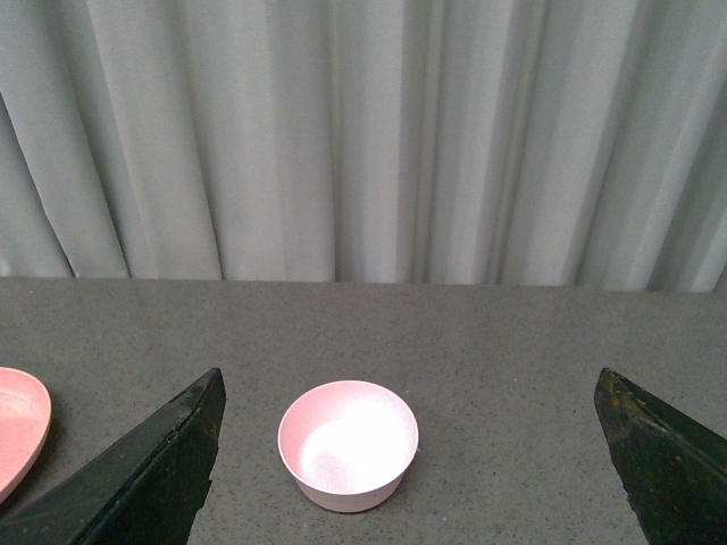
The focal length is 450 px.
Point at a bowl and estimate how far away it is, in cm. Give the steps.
Pixel: (349, 444)
Endpoints: (312, 501), (378, 385)
Size in pixels = √((378 - 312)² + (501 - 385)²) = 133 px
True size ≈ 11.8 cm
Depth = focal length · true size / size in pixels = 450 · 11.8 / 133 = 39.9 cm
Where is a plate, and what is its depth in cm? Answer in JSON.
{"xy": [17, 436], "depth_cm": 43.6}
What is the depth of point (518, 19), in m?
0.518
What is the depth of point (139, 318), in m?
0.608
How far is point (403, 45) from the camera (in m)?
0.523
